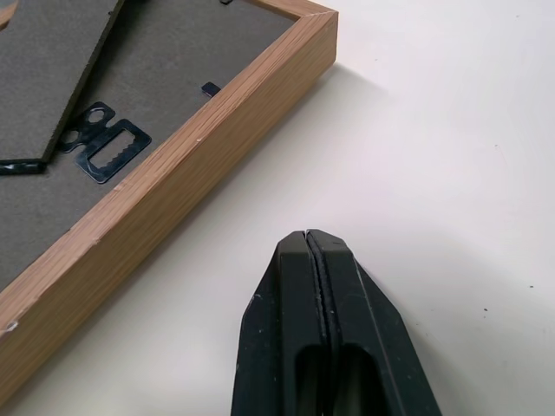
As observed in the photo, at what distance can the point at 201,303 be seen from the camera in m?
0.103

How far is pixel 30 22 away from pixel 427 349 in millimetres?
189

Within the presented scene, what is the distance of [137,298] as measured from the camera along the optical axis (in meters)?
0.106

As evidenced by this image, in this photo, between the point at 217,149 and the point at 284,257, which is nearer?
the point at 284,257

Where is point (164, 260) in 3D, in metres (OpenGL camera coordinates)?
(-0.035, -0.017, -0.110)

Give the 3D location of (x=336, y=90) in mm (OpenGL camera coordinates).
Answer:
(25, 46, -134)

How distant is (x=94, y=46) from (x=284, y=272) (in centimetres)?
11.4

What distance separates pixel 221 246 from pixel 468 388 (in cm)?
7.7

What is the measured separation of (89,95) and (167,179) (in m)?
0.054

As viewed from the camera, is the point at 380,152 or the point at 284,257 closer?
the point at 284,257

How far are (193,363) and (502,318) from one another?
0.084 meters

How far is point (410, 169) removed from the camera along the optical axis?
0.370ft

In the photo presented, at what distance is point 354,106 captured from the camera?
0.129 meters

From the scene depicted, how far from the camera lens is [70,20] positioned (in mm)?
134

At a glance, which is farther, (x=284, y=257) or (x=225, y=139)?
(x=225, y=139)

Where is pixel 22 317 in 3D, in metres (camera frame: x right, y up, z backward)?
(-0.060, -0.026, -0.081)

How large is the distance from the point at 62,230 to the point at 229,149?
5.2 cm

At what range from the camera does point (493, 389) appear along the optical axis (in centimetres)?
8.2

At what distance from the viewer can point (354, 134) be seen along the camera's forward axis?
123 millimetres

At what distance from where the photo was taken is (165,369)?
0.097 meters

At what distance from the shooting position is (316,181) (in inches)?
4.57
